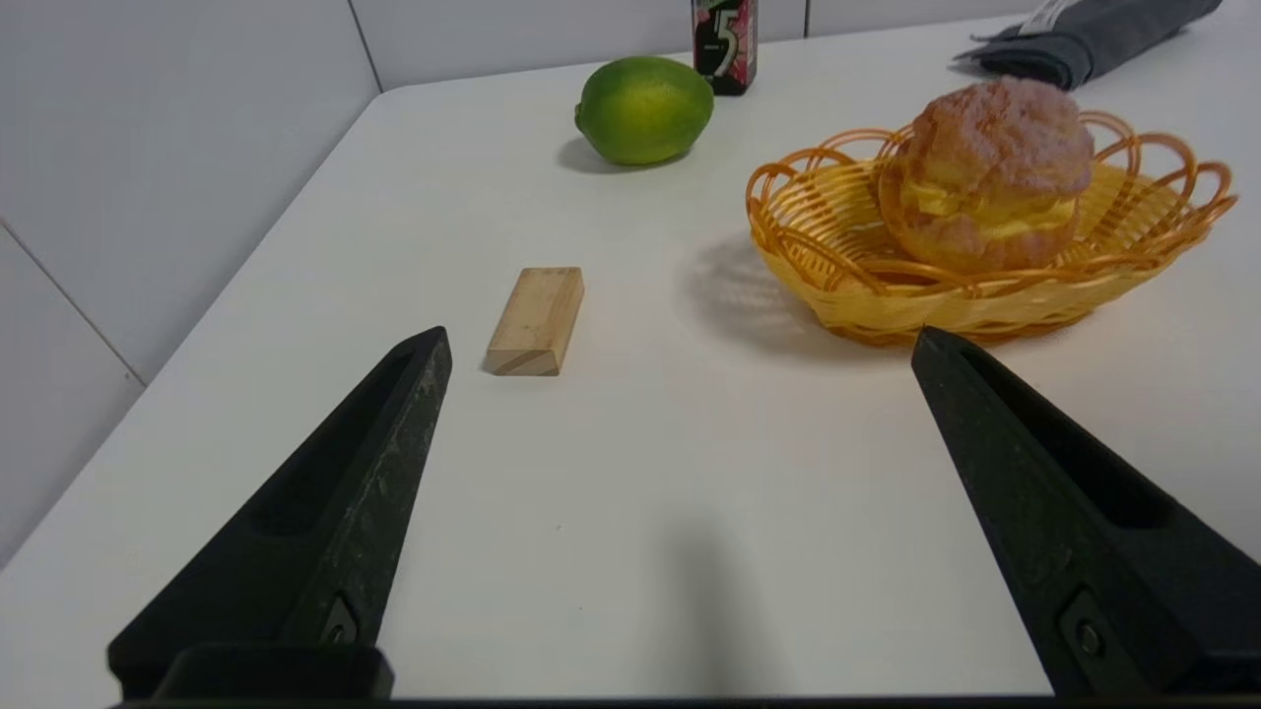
Reading this image like a line of English text, which would you reach first, the wooden block at <527, 348> or the bun at <987, 175>? -> the wooden block
Pushing the wooden block at <527, 348> in a straight line until it touches the bun at <987, 175>: which way does the wooden block at <527, 348> travel in the camera's view, right or left? -> right
